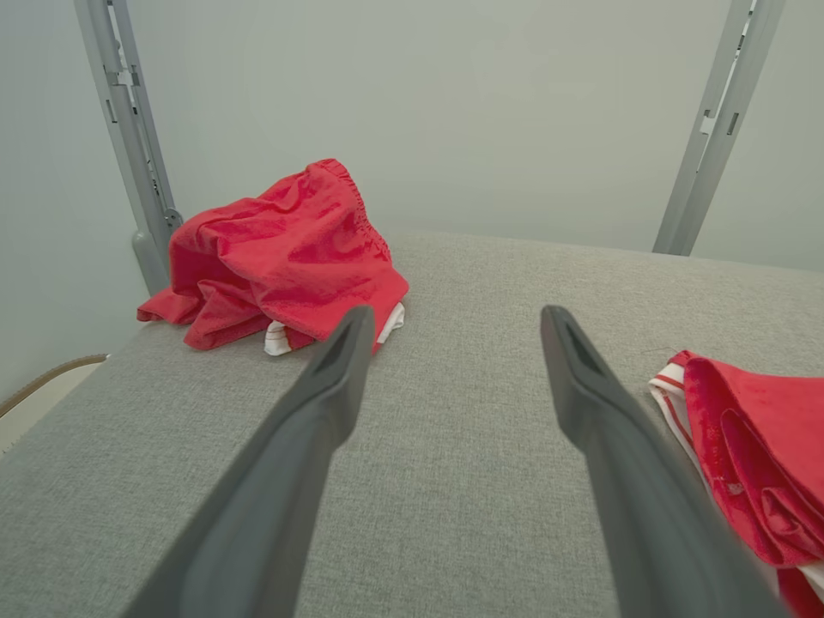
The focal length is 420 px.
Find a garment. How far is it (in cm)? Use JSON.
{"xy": [280, 256], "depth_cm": 26.9}
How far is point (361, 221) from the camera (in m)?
0.35
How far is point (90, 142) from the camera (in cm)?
60.3
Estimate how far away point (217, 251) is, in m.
0.28
